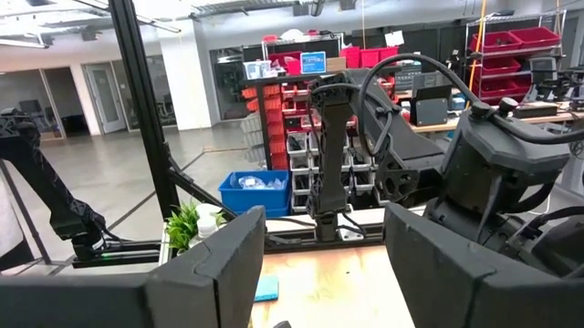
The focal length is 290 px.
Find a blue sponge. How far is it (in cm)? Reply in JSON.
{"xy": [266, 292], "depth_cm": 57.0}
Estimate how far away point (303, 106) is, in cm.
240.8
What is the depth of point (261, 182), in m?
2.63
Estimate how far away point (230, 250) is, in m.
0.07
